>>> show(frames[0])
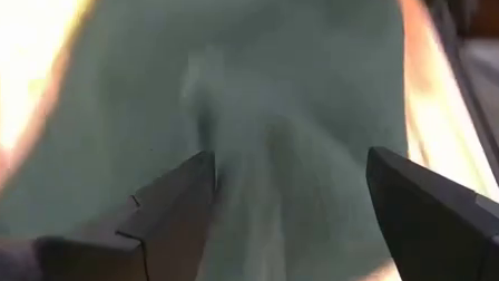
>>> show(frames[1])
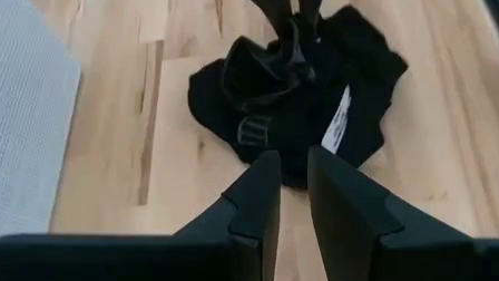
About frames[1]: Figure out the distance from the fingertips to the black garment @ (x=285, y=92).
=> 0.21 m
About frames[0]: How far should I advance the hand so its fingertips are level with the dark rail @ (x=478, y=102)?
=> 0.19 m
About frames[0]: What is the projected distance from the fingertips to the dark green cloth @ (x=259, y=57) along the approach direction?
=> 0.19 m
